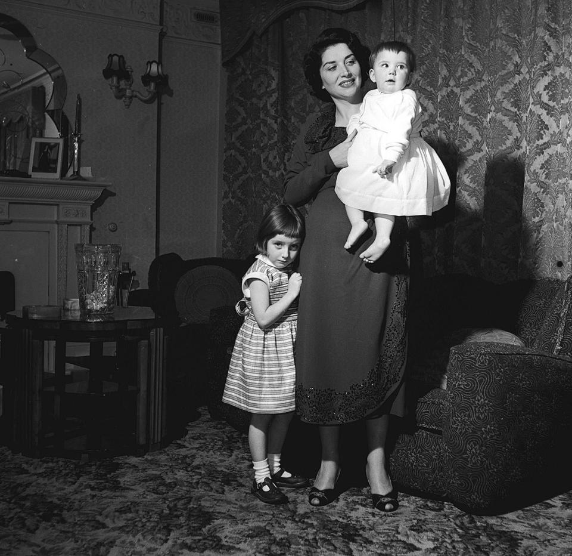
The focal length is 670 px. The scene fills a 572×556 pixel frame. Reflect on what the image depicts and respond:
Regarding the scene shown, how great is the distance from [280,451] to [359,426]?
30 cm

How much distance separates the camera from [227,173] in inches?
214

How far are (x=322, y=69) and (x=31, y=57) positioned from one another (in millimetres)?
3264

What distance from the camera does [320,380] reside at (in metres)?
2.14

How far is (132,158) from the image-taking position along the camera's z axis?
5.20 metres

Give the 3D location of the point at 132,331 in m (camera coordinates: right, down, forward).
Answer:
(-0.64, 0.22, 2.78)

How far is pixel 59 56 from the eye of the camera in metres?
4.86

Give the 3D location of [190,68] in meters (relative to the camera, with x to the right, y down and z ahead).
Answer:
(-0.79, -1.73, 5.50)

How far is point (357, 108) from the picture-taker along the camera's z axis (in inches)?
89.9

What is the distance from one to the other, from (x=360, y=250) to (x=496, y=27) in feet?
5.48

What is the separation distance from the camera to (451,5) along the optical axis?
3400 millimetres

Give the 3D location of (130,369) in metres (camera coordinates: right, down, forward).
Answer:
(-0.71, 0.42, 3.06)

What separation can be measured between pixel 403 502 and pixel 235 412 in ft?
3.10

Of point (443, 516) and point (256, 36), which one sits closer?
point (443, 516)

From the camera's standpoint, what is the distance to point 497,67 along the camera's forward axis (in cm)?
313

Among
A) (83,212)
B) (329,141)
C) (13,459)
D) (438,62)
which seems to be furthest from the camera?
(83,212)

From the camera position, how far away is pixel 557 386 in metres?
2.20

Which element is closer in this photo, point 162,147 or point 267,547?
point 267,547

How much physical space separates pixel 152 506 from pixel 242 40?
13.0 ft

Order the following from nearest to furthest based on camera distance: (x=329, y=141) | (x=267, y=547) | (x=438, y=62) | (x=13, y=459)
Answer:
1. (x=267, y=547)
2. (x=329, y=141)
3. (x=13, y=459)
4. (x=438, y=62)

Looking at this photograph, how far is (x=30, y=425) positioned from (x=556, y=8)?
2.85 metres

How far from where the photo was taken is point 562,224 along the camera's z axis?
9.36 ft
